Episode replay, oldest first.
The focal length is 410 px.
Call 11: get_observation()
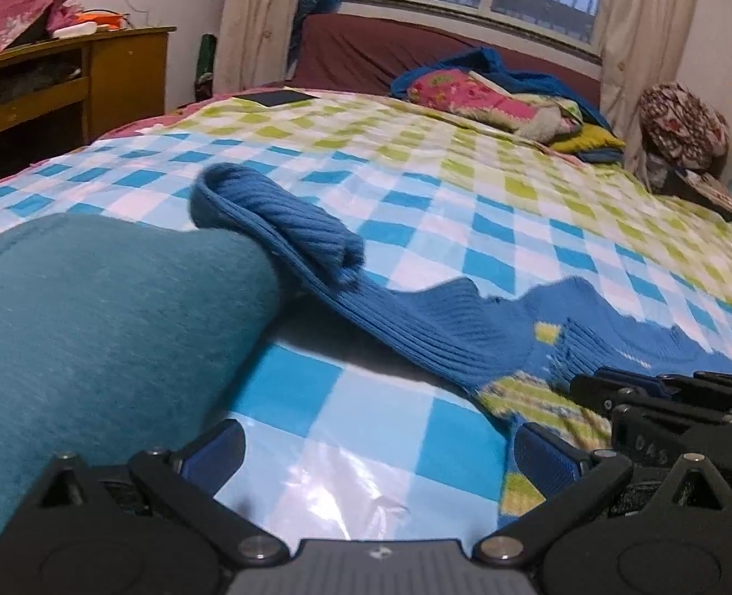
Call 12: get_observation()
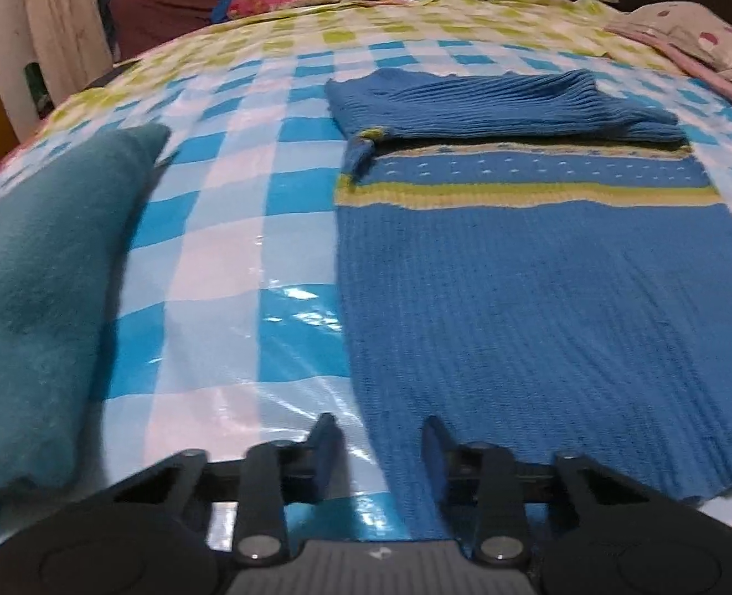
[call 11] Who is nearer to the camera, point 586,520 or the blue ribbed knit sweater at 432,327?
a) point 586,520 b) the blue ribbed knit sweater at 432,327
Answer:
a) point 586,520
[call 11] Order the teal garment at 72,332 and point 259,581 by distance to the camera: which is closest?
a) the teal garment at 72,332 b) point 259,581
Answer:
b) point 259,581
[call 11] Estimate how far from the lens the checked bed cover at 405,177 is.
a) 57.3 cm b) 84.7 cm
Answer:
a) 57.3 cm
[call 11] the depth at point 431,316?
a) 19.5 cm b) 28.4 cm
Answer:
b) 28.4 cm
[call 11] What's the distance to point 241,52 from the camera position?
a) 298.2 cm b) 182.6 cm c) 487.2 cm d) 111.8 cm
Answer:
b) 182.6 cm
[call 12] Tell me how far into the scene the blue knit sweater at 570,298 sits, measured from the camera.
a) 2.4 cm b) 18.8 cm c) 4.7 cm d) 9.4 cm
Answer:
b) 18.8 cm
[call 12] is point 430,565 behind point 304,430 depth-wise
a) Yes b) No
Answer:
b) No
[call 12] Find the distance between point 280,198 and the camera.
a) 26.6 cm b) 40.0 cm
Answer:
a) 26.6 cm
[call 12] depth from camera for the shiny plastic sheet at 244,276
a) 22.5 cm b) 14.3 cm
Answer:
a) 22.5 cm
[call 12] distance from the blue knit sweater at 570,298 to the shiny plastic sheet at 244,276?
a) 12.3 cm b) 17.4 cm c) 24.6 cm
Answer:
b) 17.4 cm
